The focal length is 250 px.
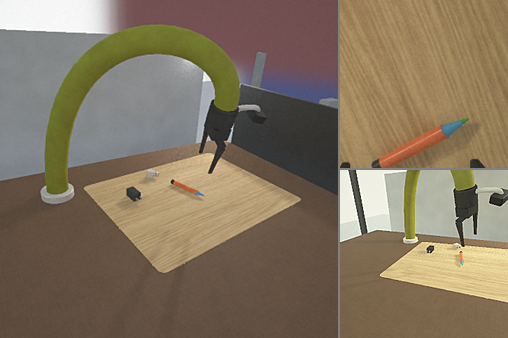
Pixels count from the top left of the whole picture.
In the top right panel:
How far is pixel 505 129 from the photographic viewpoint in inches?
10.40

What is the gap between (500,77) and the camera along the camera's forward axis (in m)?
0.250

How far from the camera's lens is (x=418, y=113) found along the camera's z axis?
277 mm

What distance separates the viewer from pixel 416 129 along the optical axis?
0.930ft

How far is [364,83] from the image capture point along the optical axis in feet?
0.917
